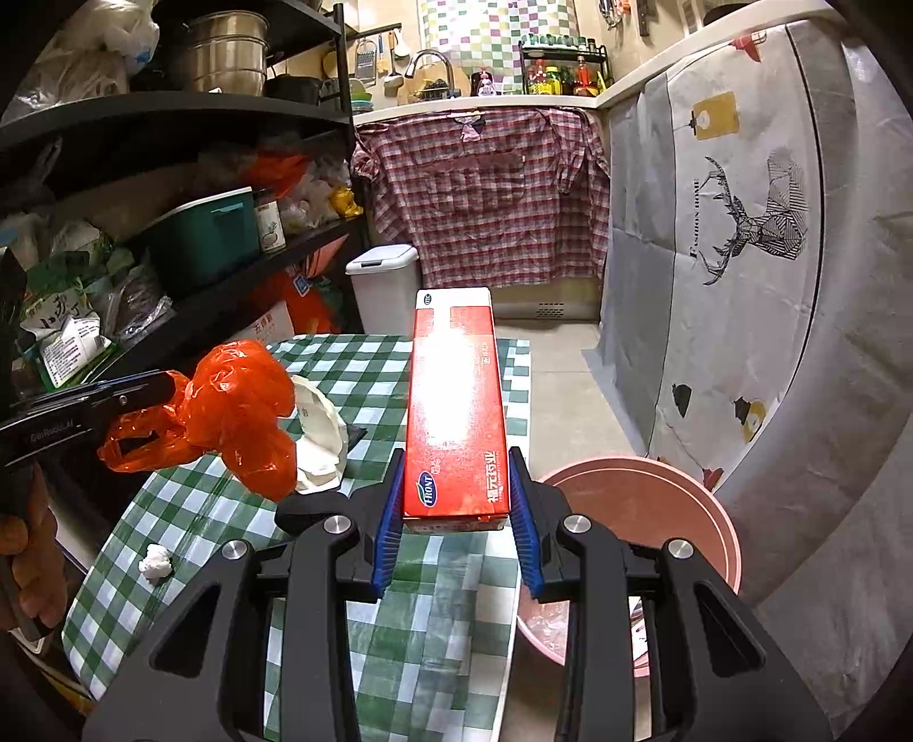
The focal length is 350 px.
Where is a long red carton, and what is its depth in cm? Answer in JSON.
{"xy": [455, 485], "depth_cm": 10.6}
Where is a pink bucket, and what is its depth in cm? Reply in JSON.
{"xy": [648, 500], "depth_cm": 35.7}
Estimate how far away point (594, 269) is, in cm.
106.7
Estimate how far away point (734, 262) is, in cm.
32.6
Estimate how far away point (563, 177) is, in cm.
91.3
